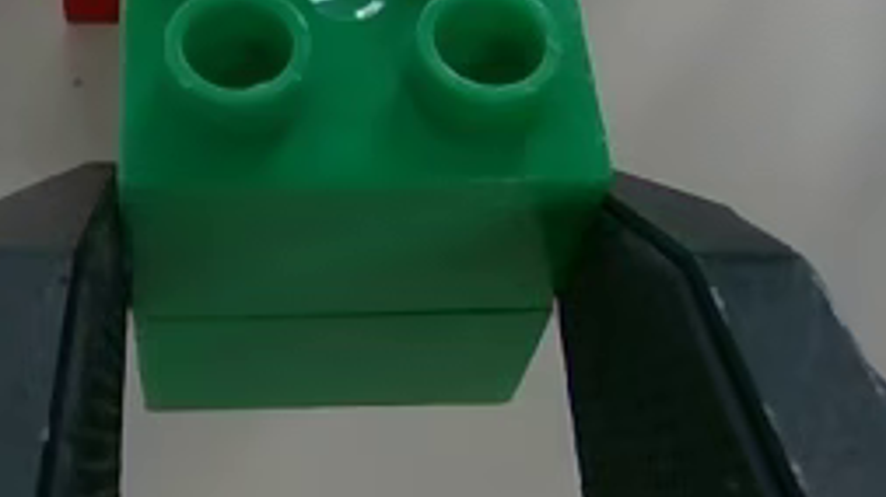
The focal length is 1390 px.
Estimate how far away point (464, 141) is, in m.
0.090
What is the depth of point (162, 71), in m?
0.096
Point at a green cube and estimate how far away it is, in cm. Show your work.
Pixel: (351, 96)
Edges: (124, 110), (600, 110)
Apparent size = 600 - 124 = 476 px
Real size ≈ 3.2 cm
Depth = focal length * real size / apparent size = 1390 * 3.2 / 476 = 9.3 cm
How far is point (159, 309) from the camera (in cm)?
10.1
